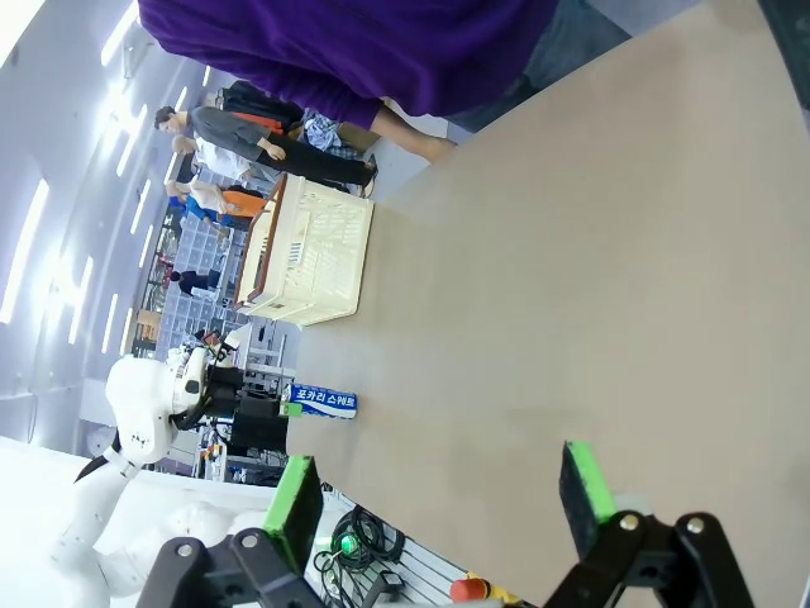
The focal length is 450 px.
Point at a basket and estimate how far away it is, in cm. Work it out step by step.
Position in the image: (310, 247)
Edges: (272, 244), (362, 270)
Apparent size = √((362 - 272)² + (270 - 244)²) = 94 px
Physical size ≈ 19.3 cm
Depth = focal length × physical size / apparent size = 450 × 19.3 / 94 = 92.4 cm
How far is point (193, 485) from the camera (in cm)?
192.5
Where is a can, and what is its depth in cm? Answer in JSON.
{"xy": [324, 402], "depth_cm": 81.7}
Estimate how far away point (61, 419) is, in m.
4.09
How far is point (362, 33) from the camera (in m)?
0.58
